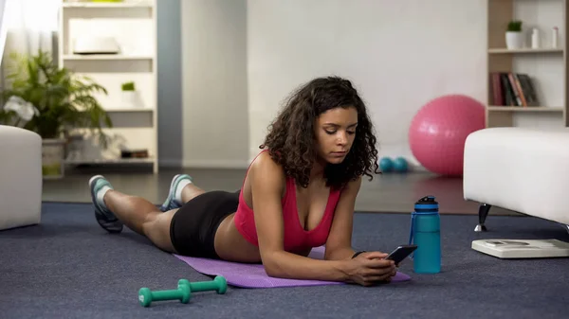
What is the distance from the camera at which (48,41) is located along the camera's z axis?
22.1 feet

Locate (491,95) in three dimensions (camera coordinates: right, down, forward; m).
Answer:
(1.49, -0.46, 6.21)

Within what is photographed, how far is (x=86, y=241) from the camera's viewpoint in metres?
3.37

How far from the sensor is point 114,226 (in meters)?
3.54

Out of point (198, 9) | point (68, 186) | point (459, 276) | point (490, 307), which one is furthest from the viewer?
point (198, 9)

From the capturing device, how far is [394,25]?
6703mm

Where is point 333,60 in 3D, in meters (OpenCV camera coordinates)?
(0.39, -0.79, 6.83)

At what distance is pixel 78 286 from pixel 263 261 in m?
0.54

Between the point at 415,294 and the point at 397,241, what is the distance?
105cm

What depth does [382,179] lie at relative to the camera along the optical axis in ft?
19.6

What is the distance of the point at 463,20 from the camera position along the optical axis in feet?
21.5

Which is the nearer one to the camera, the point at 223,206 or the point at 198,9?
the point at 223,206

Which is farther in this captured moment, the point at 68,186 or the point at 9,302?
the point at 68,186

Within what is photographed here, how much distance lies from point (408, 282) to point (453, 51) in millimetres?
4398

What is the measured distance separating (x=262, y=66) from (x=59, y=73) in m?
1.62

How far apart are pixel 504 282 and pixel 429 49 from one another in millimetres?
4367

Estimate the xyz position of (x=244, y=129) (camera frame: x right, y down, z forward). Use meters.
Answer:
(-0.33, -0.25, 7.00)

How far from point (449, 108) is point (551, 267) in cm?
342

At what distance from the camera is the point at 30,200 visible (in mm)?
3785

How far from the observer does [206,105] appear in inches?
276

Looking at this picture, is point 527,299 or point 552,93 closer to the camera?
point 527,299

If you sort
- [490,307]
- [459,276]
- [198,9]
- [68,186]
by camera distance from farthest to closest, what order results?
[198,9]
[68,186]
[459,276]
[490,307]

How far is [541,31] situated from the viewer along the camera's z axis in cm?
633
